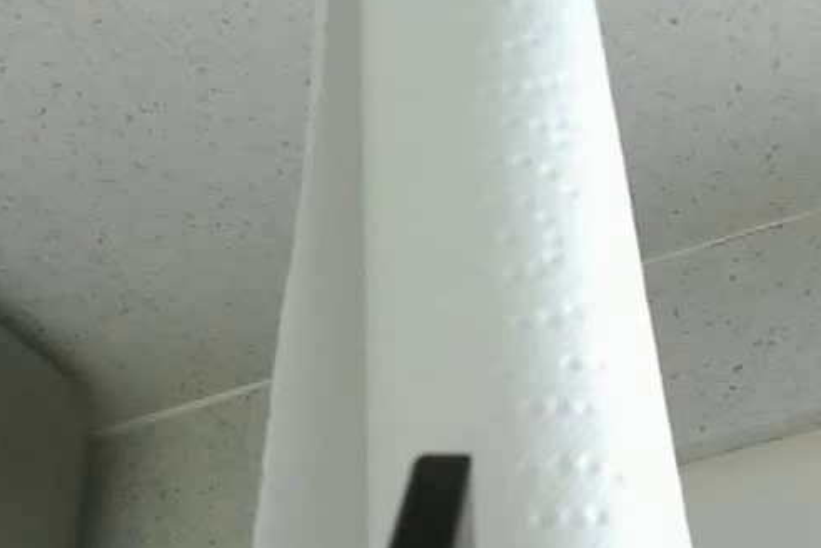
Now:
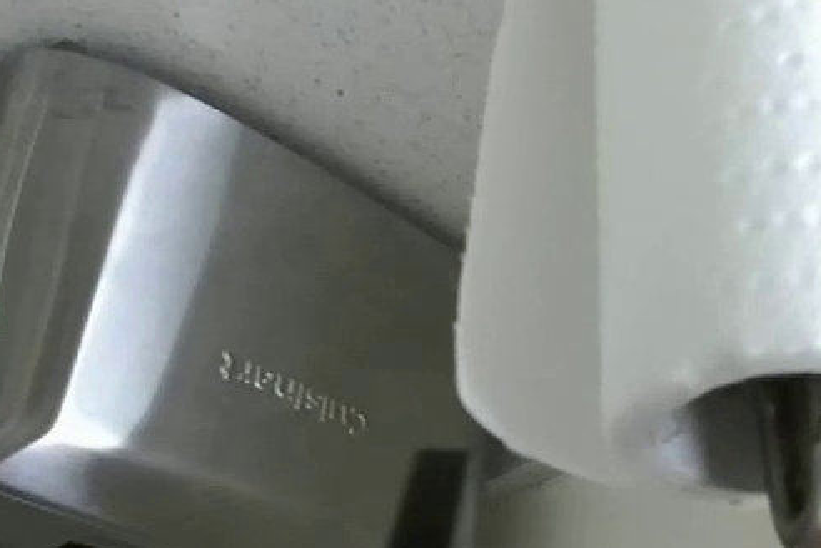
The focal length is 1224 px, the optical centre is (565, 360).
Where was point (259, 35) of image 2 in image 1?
out of view
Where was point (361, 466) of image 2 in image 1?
out of view
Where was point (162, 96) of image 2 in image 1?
out of view
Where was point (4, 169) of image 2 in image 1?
out of view
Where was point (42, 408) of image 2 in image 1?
out of view
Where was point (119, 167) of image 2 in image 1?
out of view
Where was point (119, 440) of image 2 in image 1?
out of view
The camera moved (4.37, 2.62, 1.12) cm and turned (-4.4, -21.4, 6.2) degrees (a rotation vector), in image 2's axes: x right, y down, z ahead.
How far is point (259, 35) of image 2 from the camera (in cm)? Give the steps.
Match in image 1: out of view, so can't triangulate
Estimated depth ≈ 51.4 cm
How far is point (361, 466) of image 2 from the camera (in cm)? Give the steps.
Match in image 1: out of view, so can't triangulate
Estimated depth ≈ 52.0 cm
